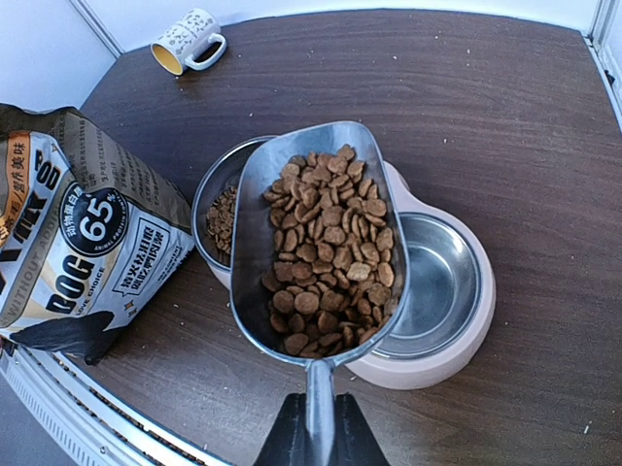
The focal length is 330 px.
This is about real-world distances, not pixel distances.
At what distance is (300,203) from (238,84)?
1.440 ft

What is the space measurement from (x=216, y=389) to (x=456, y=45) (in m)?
0.552

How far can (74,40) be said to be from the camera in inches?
24.82

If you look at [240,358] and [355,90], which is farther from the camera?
[355,90]

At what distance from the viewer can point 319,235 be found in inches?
4.79

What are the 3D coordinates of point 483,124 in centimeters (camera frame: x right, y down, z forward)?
(19.9, -12.6, 34.4)

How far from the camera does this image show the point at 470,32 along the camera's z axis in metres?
0.420

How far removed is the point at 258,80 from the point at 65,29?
0.672 metres

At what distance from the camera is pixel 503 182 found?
30.8 centimetres

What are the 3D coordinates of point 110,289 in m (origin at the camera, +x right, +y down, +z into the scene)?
(-0.187, 0.054, 0.257)

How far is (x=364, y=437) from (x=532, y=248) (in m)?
0.288

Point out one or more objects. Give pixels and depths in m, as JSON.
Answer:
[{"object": "steel scoop", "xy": [255, 204], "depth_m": 0.130}, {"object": "pink double bowl", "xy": [457, 362], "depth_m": 0.219}]

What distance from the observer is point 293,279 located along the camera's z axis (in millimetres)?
119

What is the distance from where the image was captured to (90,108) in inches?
25.31

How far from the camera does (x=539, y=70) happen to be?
1.174 feet

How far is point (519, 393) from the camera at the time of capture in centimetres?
22.4

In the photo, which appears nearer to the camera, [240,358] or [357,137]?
[357,137]

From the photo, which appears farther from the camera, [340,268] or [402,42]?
[402,42]
